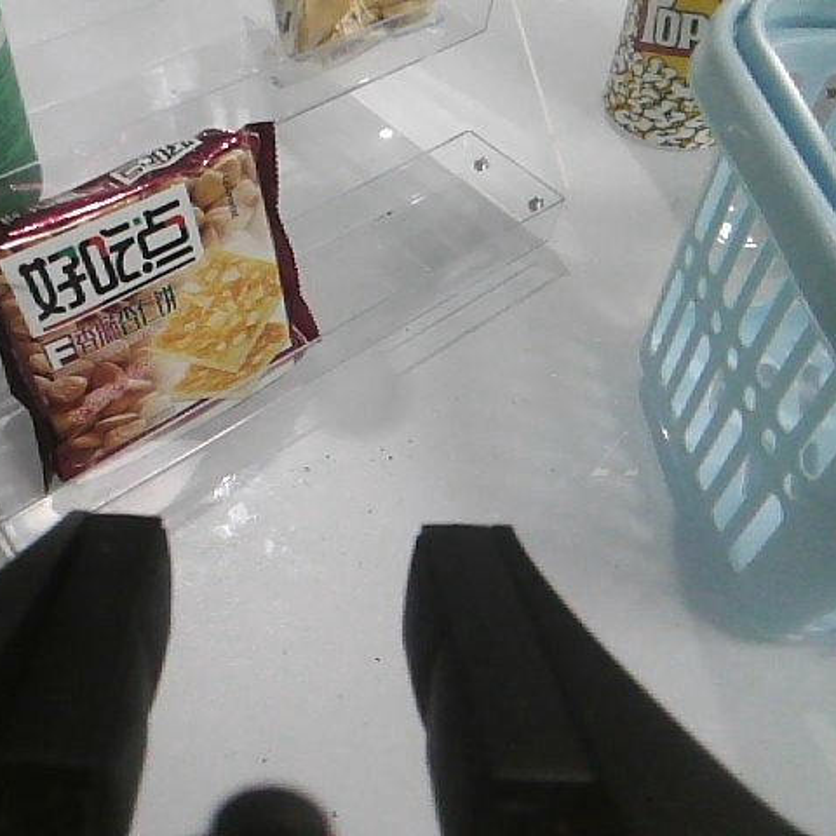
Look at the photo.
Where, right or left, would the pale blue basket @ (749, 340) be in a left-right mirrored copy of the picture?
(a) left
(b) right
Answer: (a)
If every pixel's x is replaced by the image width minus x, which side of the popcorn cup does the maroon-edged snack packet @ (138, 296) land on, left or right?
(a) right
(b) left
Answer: (a)
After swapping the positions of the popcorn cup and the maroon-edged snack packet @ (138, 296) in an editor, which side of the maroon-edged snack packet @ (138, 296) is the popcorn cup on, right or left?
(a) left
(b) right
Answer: (a)
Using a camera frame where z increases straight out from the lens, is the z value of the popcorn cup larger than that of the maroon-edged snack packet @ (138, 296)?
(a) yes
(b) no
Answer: (a)
